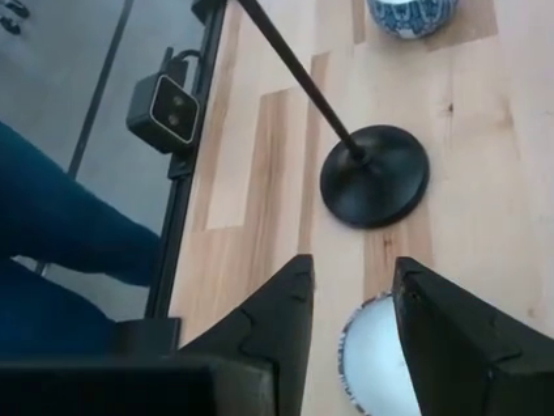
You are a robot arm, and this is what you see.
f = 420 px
[request] Give the 3D distance separating the spot at (278, 209) and the spot at (412, 84).
A. 12.4 centimetres B. 17.7 centimetres C. 25.5 centimetres
[reply] A
[request] Work out how far the spot at (278, 209) is from the camera's viewpoint.
A. 29.2 centimetres B. 41.3 centimetres
[reply] A
[request] Could you estimate how far the spot at (519, 164) is from the camera?
A. 7.1 centimetres B. 22.3 centimetres C. 10.4 centimetres D. 15.2 centimetres
[reply] B
[request] Depth to the spot at (412, 84), please.
A. 49.7 centimetres B. 15.4 centimetres C. 27.7 centimetres
[reply] C
